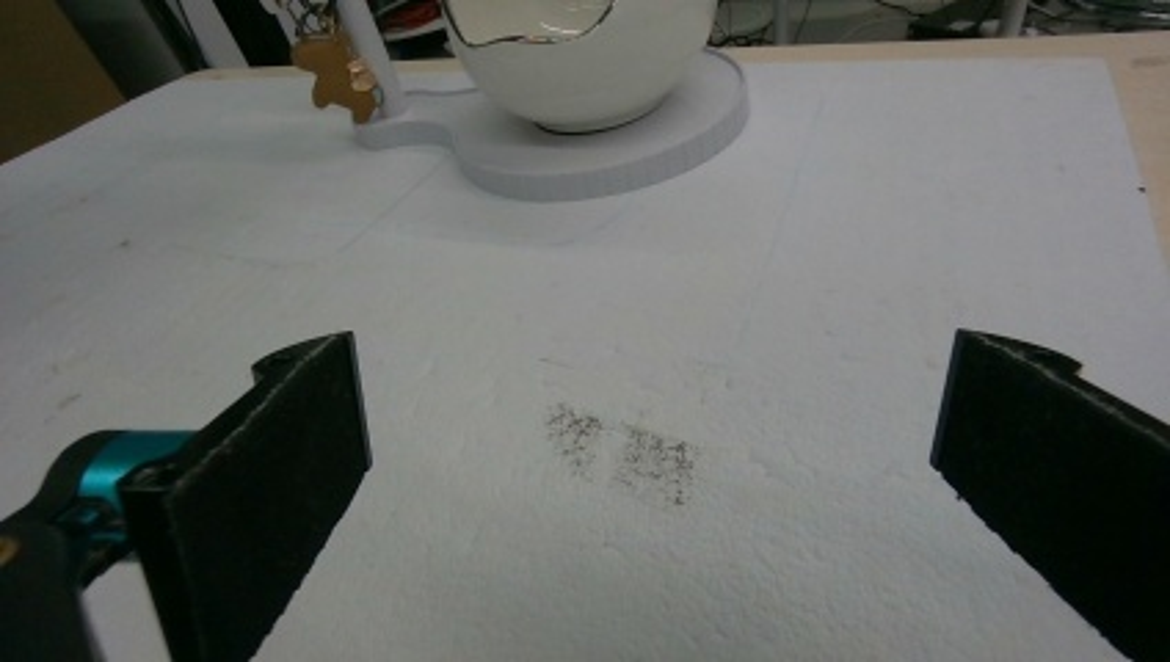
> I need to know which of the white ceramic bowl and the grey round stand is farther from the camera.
the grey round stand
